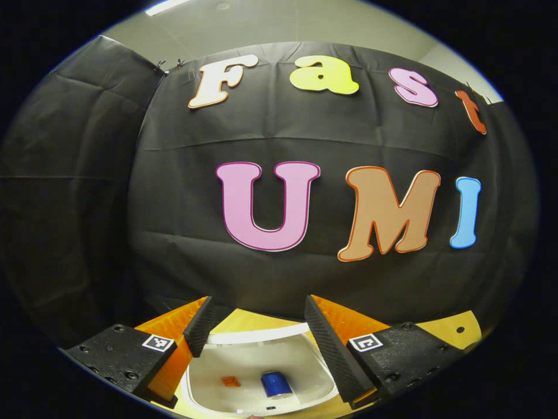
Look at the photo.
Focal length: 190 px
Report the depth value at the spot at (179, 251).
Options: 0.570 m | 1.133 m | 1.598 m | 0.803 m
Answer: 0.570 m
Report the depth value at the spot at (174, 163).
Options: 0.552 m | 0.270 m
Answer: 0.552 m
Report the depth value at the spot at (294, 109).
Options: 0.748 m | 0.476 m
Answer: 0.476 m
Report the depth value at the spot at (190, 91).
Options: 0.527 m | 1.319 m | 0.333 m | 0.834 m
Answer: 0.527 m
Report the depth value at the spot at (396, 117).
Options: 0.406 m | 0.843 m | 0.196 m | 1.749 m
Answer: 0.406 m
